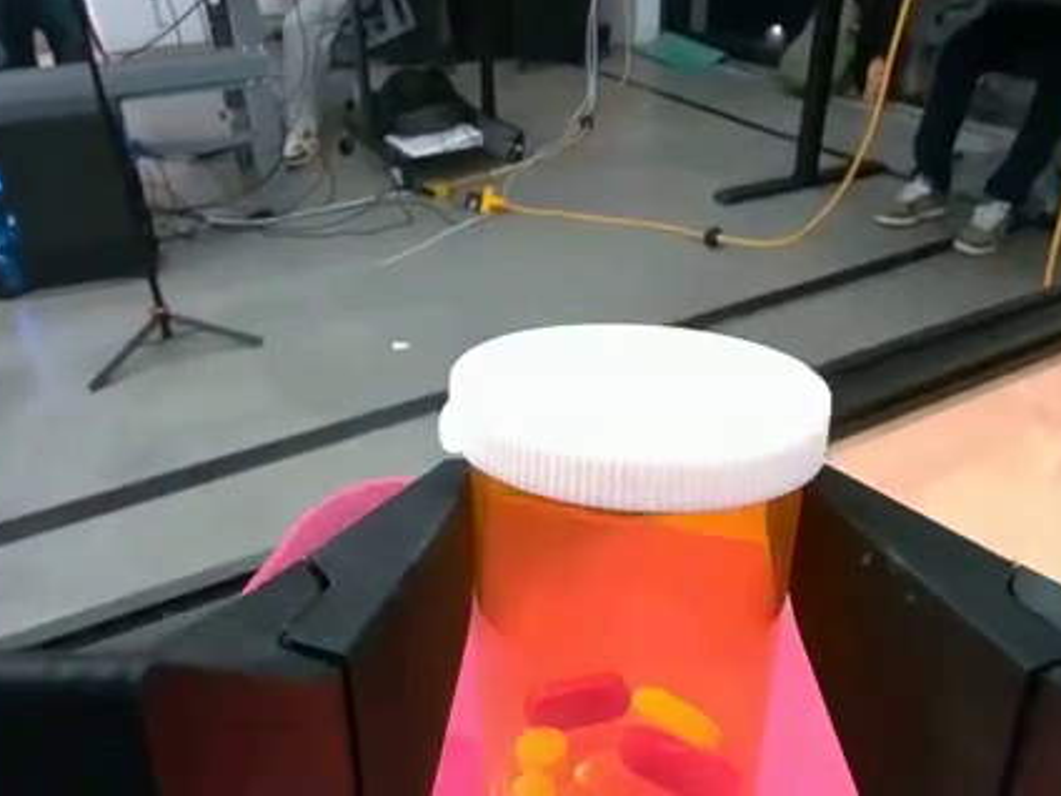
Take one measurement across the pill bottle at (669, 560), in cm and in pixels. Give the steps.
Physical span ≈ 3.6 cm
Edge pixels: (476, 560), (789, 560)
Span in pixels = 789 - 476 = 313 px
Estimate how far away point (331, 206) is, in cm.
266.3
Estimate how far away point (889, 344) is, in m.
0.30
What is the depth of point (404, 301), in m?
2.11
